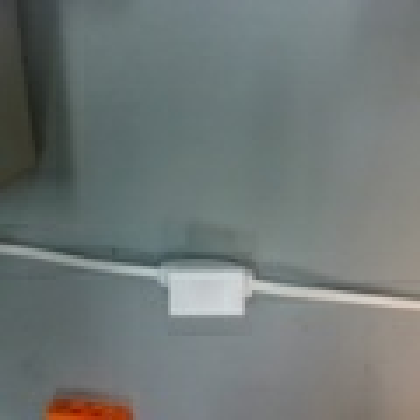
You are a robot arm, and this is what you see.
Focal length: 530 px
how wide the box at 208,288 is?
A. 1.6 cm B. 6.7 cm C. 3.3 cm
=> C
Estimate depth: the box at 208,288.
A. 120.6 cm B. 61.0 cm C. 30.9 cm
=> C
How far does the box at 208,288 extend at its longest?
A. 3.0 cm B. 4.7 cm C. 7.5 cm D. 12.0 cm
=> B
